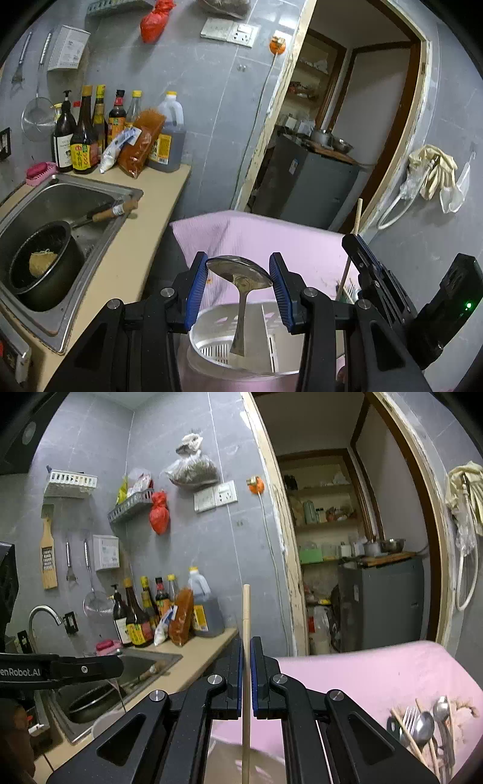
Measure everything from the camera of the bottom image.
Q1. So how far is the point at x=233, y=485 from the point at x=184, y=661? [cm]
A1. 61.3 cm

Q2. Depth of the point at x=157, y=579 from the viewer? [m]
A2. 0.723 m

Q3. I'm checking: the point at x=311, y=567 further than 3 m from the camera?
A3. no

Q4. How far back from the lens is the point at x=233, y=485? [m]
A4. 0.591 m

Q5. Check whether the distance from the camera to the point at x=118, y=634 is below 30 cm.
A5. no

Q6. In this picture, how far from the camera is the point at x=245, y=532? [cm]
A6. 62.5 cm

